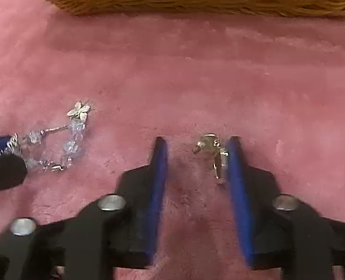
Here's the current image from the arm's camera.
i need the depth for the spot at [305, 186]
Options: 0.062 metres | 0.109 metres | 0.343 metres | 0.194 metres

0.109 metres

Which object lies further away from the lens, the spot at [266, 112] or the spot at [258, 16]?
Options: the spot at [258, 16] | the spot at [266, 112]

the spot at [258, 16]

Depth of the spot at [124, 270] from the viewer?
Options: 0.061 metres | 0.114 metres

0.114 metres

